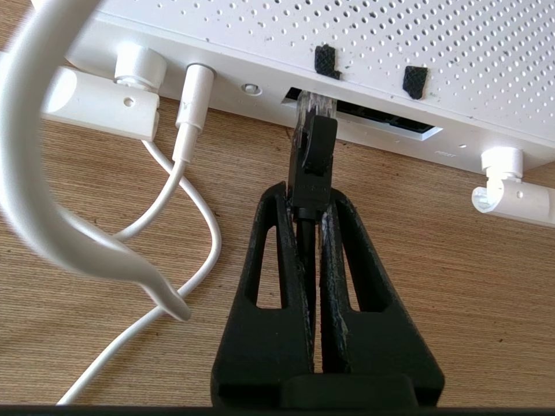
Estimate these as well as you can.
The camera's distance to the router at pixel (421, 45) is greater than its distance to point (141, 226) by 2 centimetres.
Between point (146, 21) and point (528, 345), the one that comes first in depth is point (146, 21).
Point (349, 149) and the router at pixel (421, 45) are 5 centimetres apart.
